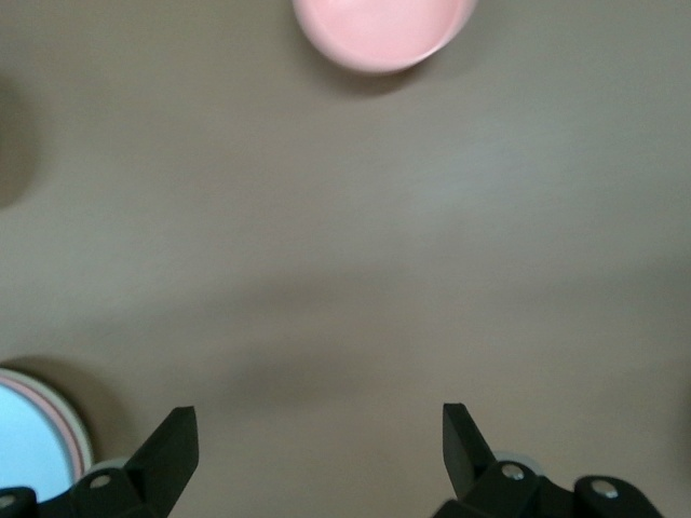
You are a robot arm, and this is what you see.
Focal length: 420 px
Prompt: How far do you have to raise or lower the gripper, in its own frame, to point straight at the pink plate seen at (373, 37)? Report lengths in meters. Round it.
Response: 0.23 meters up

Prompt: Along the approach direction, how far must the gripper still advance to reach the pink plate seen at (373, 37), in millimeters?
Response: 224 millimeters

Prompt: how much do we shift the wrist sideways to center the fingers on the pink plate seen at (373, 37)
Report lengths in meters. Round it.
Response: 0.03 meters to the right

